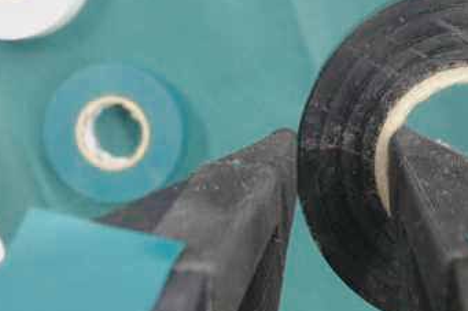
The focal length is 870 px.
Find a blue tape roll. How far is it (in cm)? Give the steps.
Position in the image: (117, 82)
Endpoints: (44, 133), (183, 133)
Size in the image = 183 - 44 = 139 px
Actual size ≈ 7.2 cm
Distance from the camera = focal length · actual size / size in the image = 870 · 7.2 / 139 = 45.1 cm
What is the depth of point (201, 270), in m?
0.092
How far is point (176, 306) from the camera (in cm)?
8.6
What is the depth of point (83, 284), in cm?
8.5
